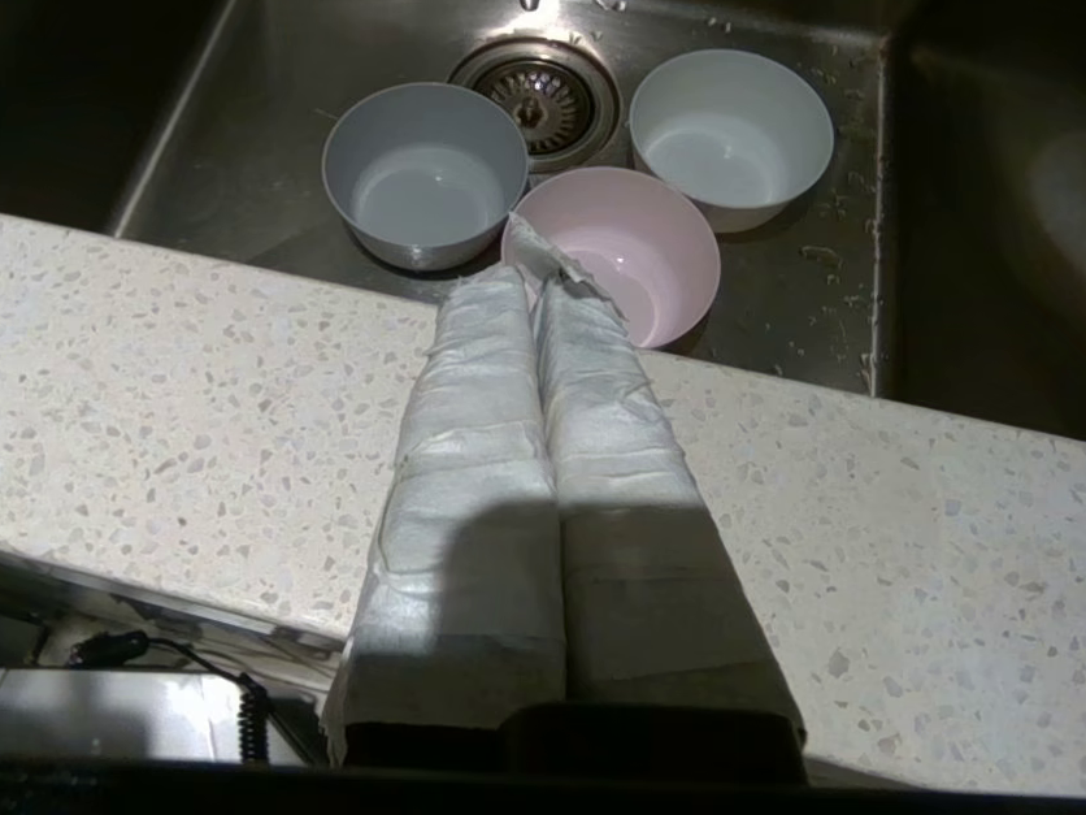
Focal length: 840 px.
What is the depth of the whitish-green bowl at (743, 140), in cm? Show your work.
Physical size ≈ 12.1 cm
Edge pixels: (660, 64), (802, 193)
Size in pixels = √((802 − 660)² + (193 − 64)²) = 192 px
Depth = focal length × physical size ÷ size in pixels = 840 × 12.1 ÷ 192 = 52.9 cm
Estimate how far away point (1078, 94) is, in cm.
35.5
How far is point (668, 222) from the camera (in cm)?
48.5
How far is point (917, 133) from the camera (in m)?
0.498
